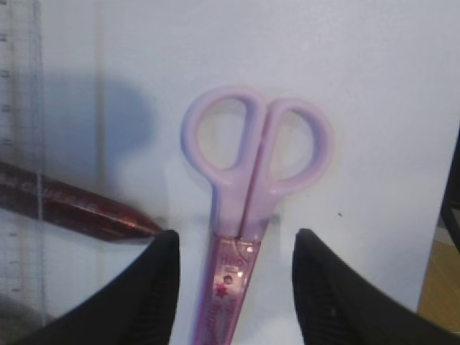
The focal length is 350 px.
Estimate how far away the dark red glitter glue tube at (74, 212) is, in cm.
12.0
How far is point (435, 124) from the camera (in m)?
0.134
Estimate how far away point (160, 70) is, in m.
0.119
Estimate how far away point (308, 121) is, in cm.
12.8
